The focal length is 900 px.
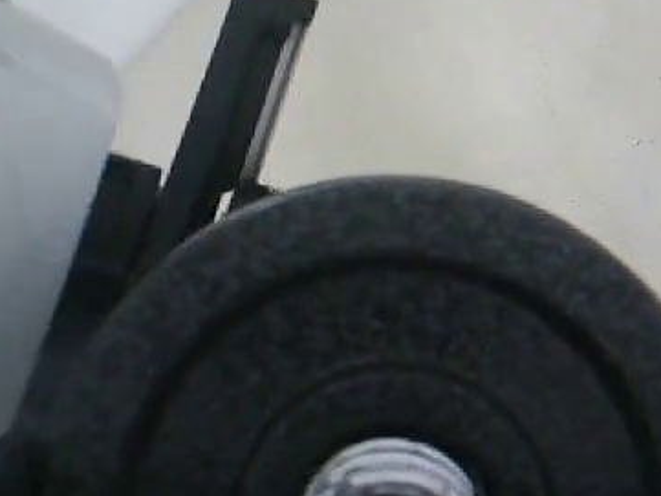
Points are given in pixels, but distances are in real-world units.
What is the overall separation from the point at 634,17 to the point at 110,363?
1.386 ft

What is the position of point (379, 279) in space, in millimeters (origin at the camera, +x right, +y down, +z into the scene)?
(6, 4, 105)

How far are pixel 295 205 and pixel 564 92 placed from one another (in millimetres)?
398

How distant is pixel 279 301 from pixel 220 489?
0.023m

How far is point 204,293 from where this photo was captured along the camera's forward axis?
105mm

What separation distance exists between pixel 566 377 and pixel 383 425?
0.022 meters

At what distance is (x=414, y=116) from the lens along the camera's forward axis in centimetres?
56.2

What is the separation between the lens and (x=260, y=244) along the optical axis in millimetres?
105

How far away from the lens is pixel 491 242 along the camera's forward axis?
0.103 metres

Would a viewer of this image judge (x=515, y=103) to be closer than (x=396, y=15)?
Yes

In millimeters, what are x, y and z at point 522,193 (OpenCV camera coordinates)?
(100, -29, 461)

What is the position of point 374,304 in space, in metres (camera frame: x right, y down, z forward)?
(0.005, 0.007, 0.105)

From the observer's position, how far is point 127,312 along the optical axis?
10.6 centimetres

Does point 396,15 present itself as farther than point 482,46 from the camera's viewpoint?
Yes

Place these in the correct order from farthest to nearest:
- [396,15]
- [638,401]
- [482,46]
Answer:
1. [396,15]
2. [482,46]
3. [638,401]

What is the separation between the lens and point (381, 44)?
62.9cm

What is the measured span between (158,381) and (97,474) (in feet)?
0.042

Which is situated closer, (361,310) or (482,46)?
(361,310)

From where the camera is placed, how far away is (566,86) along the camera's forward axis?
1.556 ft

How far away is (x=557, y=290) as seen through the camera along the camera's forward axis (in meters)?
0.103

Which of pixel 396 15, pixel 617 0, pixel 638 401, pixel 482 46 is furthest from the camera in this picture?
pixel 396 15

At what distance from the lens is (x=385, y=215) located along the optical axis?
105 mm
